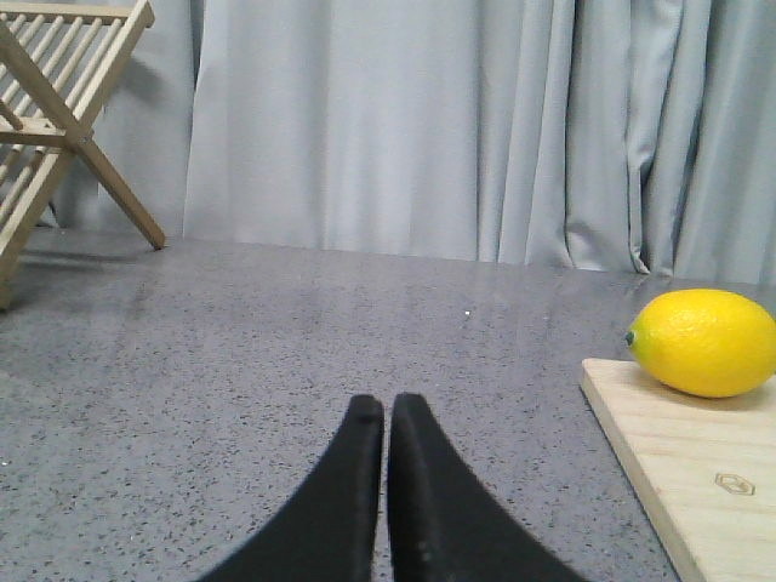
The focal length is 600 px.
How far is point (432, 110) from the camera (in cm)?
69.9
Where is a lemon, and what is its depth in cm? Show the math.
Location: (705, 340)
Edges: (700, 289), (700, 395)
Apparent size = 395 - 289 = 106 px
Real size ≈ 6.3 cm
Depth = focal length · real size / apparent size = 600 · 6.3 / 106 = 35.7 cm
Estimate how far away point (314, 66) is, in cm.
71.5
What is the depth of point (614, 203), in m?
0.700
